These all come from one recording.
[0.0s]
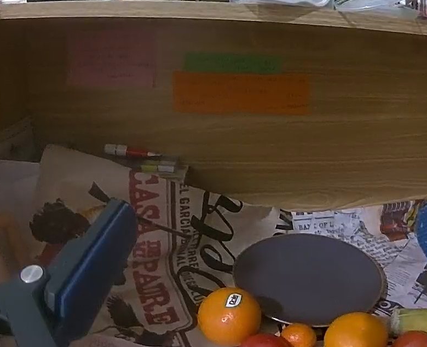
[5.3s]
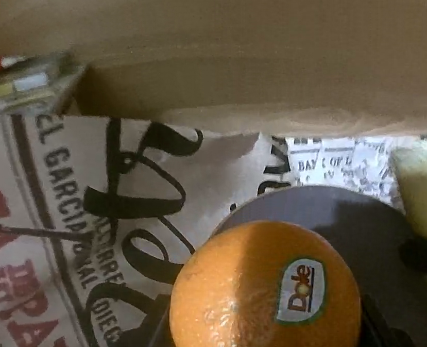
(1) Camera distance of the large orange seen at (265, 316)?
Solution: approx. 7.7 centimeters
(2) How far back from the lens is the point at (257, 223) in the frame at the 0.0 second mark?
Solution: approx. 51.9 centimeters
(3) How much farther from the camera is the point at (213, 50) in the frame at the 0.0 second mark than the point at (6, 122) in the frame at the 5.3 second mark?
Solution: 34.9 centimeters
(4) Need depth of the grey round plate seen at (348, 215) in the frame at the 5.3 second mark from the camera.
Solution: approx. 23.7 centimeters
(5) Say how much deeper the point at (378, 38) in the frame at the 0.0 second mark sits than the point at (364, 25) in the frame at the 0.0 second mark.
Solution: approx. 19.9 centimeters
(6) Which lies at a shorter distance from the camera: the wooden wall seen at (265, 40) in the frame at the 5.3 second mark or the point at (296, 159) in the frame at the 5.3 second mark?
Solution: the wooden wall seen at (265, 40) in the frame at the 5.3 second mark
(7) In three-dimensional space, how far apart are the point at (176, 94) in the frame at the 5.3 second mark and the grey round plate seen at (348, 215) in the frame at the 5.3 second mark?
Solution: approx. 17.1 centimeters
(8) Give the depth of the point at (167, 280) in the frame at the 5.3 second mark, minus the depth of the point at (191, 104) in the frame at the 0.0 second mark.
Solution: -29.1 centimeters
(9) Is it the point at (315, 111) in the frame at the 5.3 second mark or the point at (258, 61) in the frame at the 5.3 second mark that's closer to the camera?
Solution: the point at (258, 61) in the frame at the 5.3 second mark
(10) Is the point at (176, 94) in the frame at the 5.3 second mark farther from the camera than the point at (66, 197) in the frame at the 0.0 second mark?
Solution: no
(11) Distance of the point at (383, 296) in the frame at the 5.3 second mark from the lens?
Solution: approx. 19.1 centimeters
